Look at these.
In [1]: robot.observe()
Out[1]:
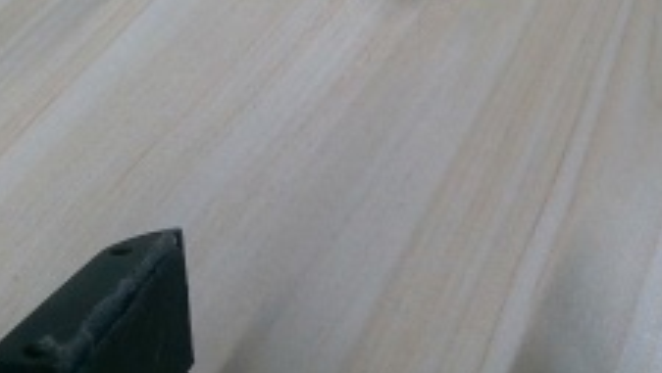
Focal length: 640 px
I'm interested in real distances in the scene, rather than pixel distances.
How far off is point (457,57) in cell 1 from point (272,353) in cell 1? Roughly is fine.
8 cm.

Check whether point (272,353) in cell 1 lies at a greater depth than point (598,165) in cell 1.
No.

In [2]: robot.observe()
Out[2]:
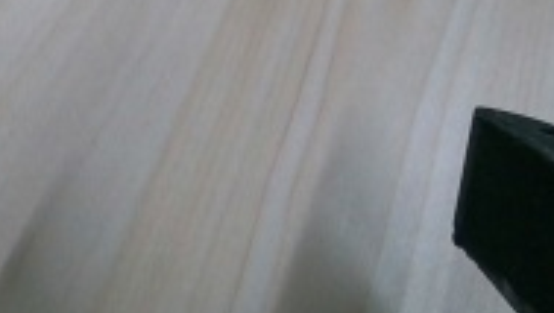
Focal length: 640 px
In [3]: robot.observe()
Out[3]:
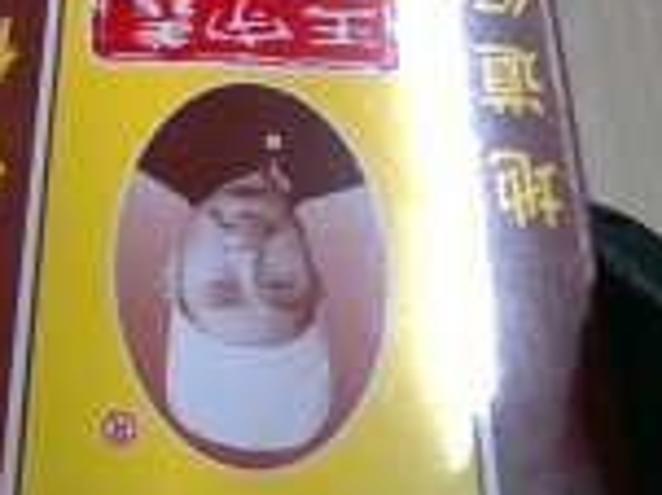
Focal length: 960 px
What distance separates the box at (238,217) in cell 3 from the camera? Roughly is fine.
8 cm.

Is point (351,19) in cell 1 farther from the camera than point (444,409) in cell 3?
Yes.

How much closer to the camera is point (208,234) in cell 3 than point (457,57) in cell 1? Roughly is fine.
8 cm.

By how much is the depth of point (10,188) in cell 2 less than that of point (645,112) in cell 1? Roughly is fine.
3 cm.

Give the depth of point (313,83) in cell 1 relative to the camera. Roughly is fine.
15 cm.

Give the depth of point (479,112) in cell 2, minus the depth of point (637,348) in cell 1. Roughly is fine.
-2 cm.

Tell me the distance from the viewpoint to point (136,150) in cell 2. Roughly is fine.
13 cm.

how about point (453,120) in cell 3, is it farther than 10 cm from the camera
No.

